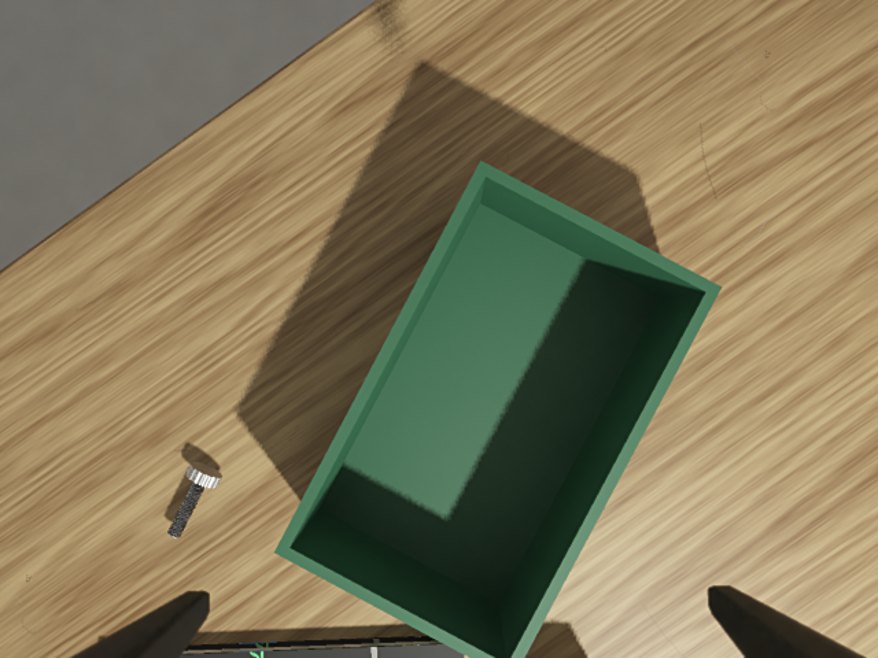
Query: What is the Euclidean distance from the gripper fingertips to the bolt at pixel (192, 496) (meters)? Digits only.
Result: 0.210
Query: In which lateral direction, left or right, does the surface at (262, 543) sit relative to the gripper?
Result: left
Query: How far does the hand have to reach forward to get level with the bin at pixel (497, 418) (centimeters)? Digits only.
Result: 18.5
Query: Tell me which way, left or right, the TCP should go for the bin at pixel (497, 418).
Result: right
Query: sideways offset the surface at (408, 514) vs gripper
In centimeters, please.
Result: 2.0 to the left
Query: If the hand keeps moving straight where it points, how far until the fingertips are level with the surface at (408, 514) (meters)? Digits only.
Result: 0.184
